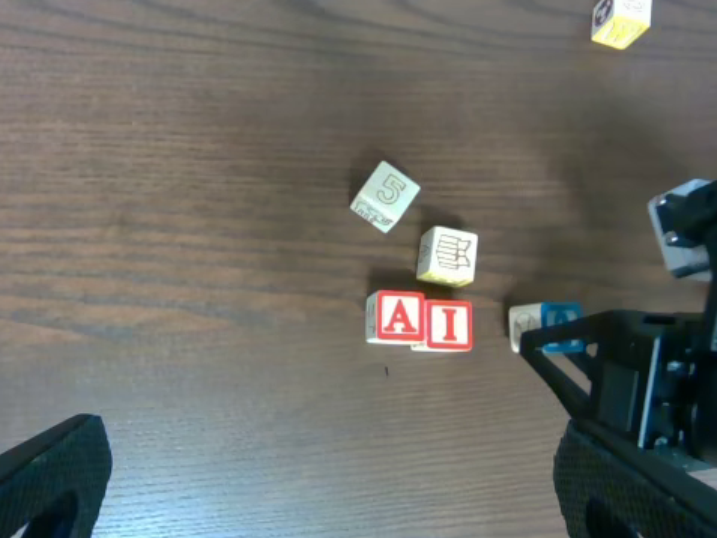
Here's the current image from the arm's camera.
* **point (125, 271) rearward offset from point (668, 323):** 0.065 m
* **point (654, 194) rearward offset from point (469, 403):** 0.064 m
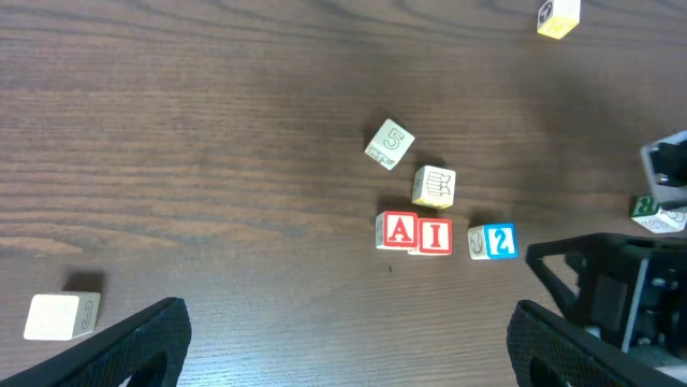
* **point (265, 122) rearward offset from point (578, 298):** 0.115 m
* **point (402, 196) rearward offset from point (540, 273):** 0.071 m
